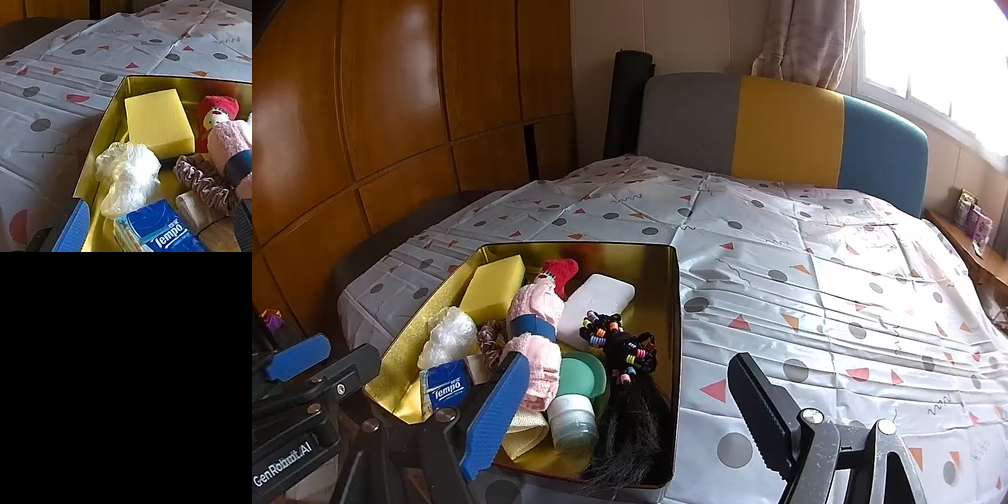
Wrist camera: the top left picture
The real width of the yellow sponge near x=160, y=121 is roughly 3 in.
The real-world width of the crumpled white bag near x=128, y=176 is close to 2 in.
The blue Tempo tissue pack near x=162, y=240 sits 8 in from the camera.
